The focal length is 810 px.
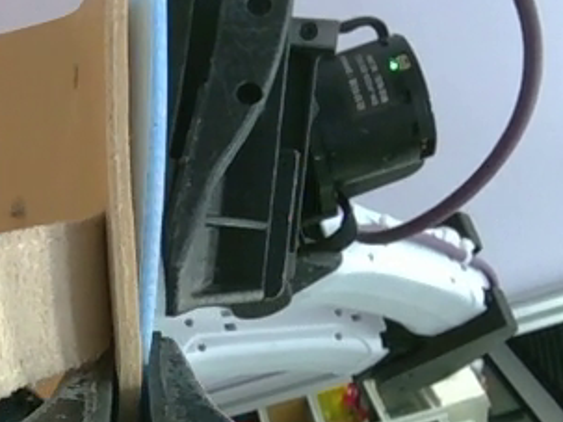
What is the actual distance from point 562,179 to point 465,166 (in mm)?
98

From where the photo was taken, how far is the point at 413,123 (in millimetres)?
349

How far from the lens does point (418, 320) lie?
55.6 cm

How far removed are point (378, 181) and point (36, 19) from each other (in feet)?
1.596

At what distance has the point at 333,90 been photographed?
1.133ft

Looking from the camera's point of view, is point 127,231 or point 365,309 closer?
point 127,231

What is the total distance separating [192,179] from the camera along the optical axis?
0.215 metres

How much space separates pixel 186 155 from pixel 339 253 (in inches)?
8.70

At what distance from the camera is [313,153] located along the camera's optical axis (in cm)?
34.7

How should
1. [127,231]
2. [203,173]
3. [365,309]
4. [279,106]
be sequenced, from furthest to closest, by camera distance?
[365,309], [279,106], [203,173], [127,231]

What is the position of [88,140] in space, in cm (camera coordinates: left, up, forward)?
(3.0, 1.1, 12.2)

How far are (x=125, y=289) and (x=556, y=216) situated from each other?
0.813 m

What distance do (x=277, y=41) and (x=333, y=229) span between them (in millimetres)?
202

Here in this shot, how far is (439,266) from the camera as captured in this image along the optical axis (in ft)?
1.745

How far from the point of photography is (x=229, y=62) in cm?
24.6

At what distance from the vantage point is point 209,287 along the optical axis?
238 mm

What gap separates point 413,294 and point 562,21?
397 mm

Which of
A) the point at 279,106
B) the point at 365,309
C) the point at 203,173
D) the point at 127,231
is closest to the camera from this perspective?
the point at 127,231

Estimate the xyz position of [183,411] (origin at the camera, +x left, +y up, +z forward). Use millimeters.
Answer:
(13, -26, 102)

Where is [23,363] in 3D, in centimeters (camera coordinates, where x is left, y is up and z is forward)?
(3.4, -2.0, 10.2)

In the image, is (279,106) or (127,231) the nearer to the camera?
(127,231)

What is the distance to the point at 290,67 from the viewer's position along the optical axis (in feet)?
0.938
